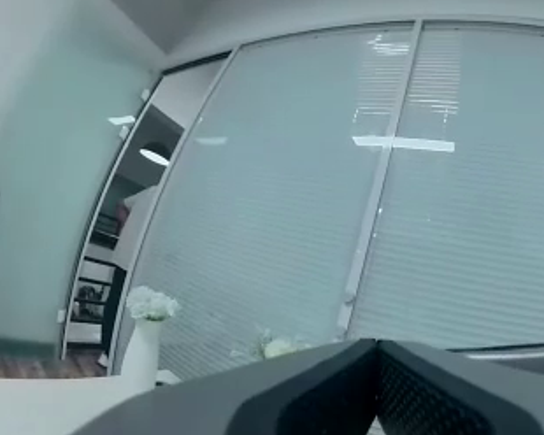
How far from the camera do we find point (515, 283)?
46.2cm

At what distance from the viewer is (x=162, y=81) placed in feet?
7.38

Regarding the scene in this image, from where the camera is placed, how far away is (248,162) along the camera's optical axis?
1.15 m

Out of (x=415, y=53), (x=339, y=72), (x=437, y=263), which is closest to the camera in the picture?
(x=437, y=263)

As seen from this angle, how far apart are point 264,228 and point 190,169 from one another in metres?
0.62

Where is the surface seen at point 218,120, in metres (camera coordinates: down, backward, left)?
(-0.496, -1.399, 0.293)

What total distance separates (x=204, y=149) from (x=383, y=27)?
105.4cm

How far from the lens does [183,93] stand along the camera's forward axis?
7.736 ft

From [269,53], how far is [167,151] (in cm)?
166.8

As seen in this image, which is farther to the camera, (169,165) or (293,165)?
(169,165)

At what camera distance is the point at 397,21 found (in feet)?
3.17

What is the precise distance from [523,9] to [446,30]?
0.40 metres

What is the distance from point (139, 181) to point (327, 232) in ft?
7.44

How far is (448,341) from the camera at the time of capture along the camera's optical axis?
526 millimetres

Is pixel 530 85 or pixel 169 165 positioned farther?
pixel 169 165

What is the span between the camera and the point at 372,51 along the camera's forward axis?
1.00 m

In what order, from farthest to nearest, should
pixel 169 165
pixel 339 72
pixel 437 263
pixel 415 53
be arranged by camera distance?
pixel 169 165
pixel 339 72
pixel 415 53
pixel 437 263

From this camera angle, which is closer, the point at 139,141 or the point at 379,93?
the point at 379,93

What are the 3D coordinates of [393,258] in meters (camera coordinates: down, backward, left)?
(0.119, -0.678, -0.332)

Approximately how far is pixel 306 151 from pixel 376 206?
0.37 meters

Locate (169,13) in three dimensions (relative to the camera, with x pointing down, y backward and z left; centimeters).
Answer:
(-175.0, -211.9, 104.5)

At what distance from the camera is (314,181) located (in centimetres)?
91.9

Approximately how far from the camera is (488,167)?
58.4 centimetres
